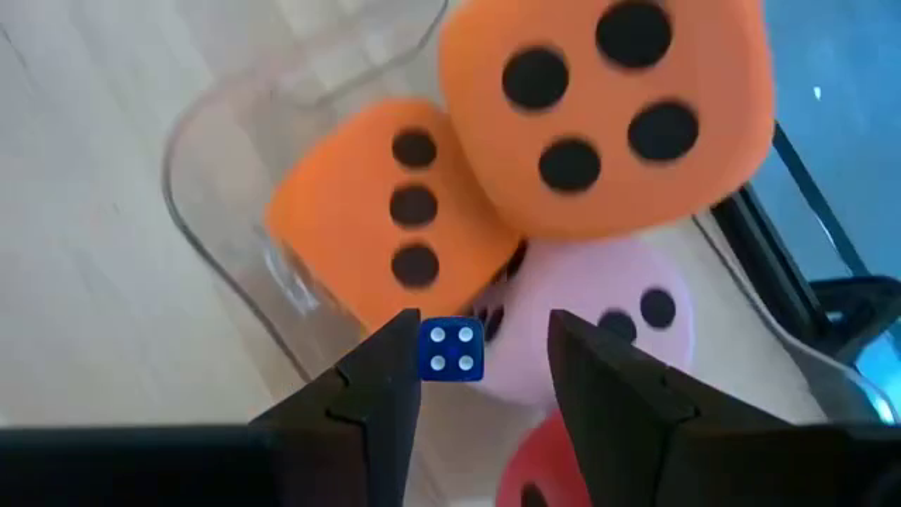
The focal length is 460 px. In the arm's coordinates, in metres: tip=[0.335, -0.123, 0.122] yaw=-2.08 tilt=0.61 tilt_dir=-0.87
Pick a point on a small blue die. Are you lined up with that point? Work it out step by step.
Small blue die: pixel (452, 335)
Going straight down, the gripper lands at: (406, 338)
Offset right in the picture: about -0.012 m, after correcting for the viewing angle (in raw pixels, the point is right of the landing spot)
Offset up in the picture: about -0.002 m
Picture right, in the arm's axes = (cos(yaw), sin(yaw)) = (cos(-2.08), sin(-2.08)) = (-0.487, -0.873)
Picture up, in the arm's axes = (-sin(yaw), cos(yaw)) = (0.873, -0.487)
Move = offset right * picture right + offset up * picture up = -0.012 * (-0.487, -0.873) + (-0.002) * (0.873, -0.487) = (0.004, 0.011) m
Target = tip + move = (0.335, -0.123) + (0.004, 0.011) = (0.339, -0.112) m
Length of the move = sqrt(0.004^2 + 0.011^2) = 0.012 m
Lined up (within 0.02 m)? 0.012 < 0.02, so yes
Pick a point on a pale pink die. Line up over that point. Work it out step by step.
Pale pink die: pixel (593, 279)
Going straight down, the gripper lands at: (406, 338)
Offset right in the picture: about 0.049 m
Offset up in the picture: about 0.018 m
Picture right, in the arm's axes = (cos(yaw), sin(yaw)) = (cos(-2.08), sin(-2.08)) = (-0.487, -0.873)
Picture up, in the arm's axes = (-sin(yaw), cos(yaw)) = (0.873, -0.487)
Move = offset right * picture right + offset up * picture up = 0.049 * (-0.487, -0.873) + 0.018 * (0.873, -0.487) = (-0.008, -0.052) m
Target = tip + move = (0.335, -0.123) + (-0.008, -0.052) = (0.327, -0.175) m
Length of the move = sqrt((-0.008)^2 + (-0.052)^2) = 0.053 m
Lined up already (within 0.02 m)? 0.053 >= 0.02, so no
